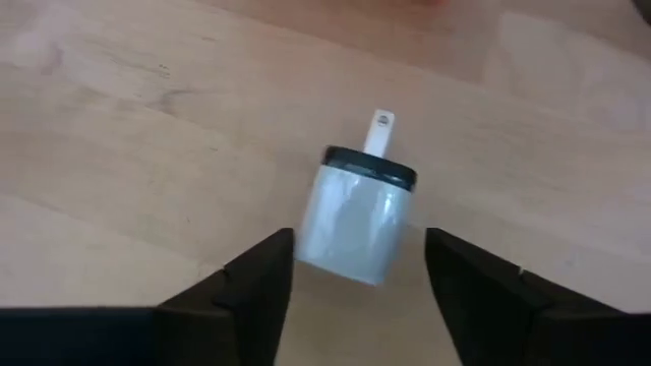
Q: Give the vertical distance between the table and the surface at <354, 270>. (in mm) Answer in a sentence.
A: The surface at <354, 270> is 25 mm above the table.
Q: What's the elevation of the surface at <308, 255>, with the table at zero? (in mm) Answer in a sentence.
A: Measured up from the table, the surface at <308, 255> is at 28 mm.
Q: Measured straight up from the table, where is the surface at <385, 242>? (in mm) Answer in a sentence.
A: Measured up from the table, the surface at <385, 242> is at 24 mm.
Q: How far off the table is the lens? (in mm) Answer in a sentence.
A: The lens's height over the table is 123 mm.
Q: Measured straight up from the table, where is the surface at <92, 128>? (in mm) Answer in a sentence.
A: Relative to the table, the height of the surface at <92, 128> is 0 mm.
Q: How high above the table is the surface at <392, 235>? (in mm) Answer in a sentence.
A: The surface at <392, 235> is 23 mm above the table.
